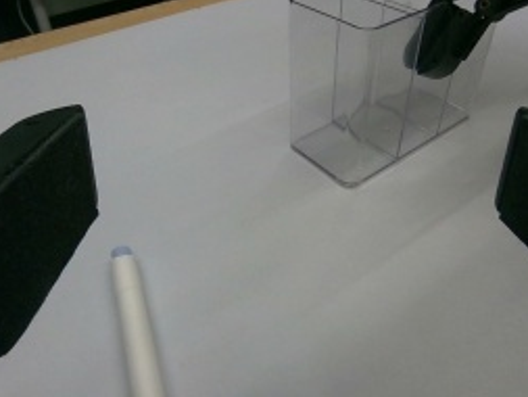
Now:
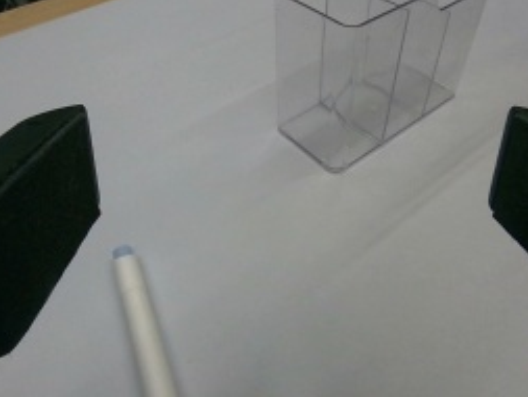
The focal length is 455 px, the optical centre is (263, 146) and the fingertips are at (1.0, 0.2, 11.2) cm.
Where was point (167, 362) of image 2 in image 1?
[159, 365]
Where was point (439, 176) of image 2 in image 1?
[454, 194]
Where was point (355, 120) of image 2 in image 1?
[369, 138]
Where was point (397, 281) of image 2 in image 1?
[410, 295]
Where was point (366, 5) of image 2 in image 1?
[379, 13]
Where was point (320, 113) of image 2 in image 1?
[333, 131]
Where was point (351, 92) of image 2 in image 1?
[365, 113]
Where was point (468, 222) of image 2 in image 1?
[485, 239]
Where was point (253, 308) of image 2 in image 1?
[254, 315]
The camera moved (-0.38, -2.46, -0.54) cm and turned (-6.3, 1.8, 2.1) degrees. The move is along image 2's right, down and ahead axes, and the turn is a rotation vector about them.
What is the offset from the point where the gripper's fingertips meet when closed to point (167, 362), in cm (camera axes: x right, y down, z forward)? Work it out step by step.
In image 1: (159, 365)
Lens distortion: small
Corrected for the turn = (159, 365) rotated by (6.3, -1.8, -2.1) degrees = (156, 311)
Parallax in y = 311 - 362 = -51 px
Pixels from centre = 311 - 146 = 165 px
Depth = (focal length * move down - pixels from centre * move ahead) / parallax = (455 * (-2.46) - 165 * (-0.54)) / (-51) = (-1119.3 - (-89.1)) / (-51) = -1030.2 / (-51) = 20.2 cm
Right of the camera = (x - centre x) * depth / focal length = (167 - 263) * 20.2 / 455 = -4.3 cm
Down from the camera = (y - centre y) * depth / focal length = (362 - 146) * 20.2 / 455 = 9.6 cm
From the fingertips = (right, down, depth) - fingertips = (-4.3, 9.6, 20.2) - (1.0, 0.2, 11.2) = (-5.3, 9.4, 9.0) cm
Between the fingers? no
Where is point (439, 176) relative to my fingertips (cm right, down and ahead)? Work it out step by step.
In image 1: (454, 194)
Lens distortion: small
Corrected for the turn = (454, 194) rotated by (6.3, -1.8, -2.1) degrees = (437, 137)
Parallax in y = 137 - 176 = -39 px
Pixels from centre = 137 - 146 = -9 px
Depth = (focal length * move down - pixels from centre * move ahead) / parallax = (455 * (-2.46) - (-9) * (-0.54)) / (-39) = (-1119.3 - 4.86) / (-39) = -1124.16 / (-39) = 28.8 cm
Right of the camera = (x - centre x) * depth / focal length = (439 - 263) * 28.8 / 455 = 11.1 cm
Down from the camera = (y - centre y) * depth / focal length = (176 - 146) * 28.8 / 455 = 1.9 cm
From the fingertips = (right, down, depth) - fingertips = (11.1, 1.9, 28.8) - (1.0, 0.2, 11.2) = (10.1, 1.7, 17.6) cm
Between the fingers? no
